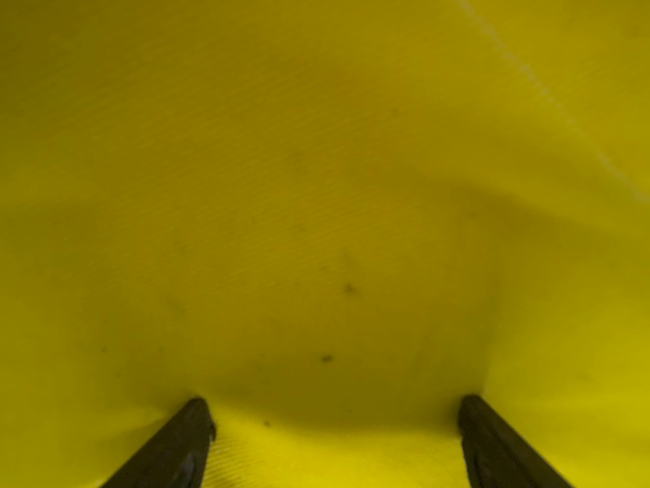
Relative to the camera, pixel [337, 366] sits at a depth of 3 in.
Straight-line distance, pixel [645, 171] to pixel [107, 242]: 5 in.
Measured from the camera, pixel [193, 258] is 3 in away.
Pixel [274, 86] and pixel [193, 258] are 2 in apart.
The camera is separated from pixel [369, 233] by 3 in.
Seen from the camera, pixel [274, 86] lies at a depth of 3 in.
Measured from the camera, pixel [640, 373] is 4 in away.
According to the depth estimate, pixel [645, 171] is 3 in from the camera.
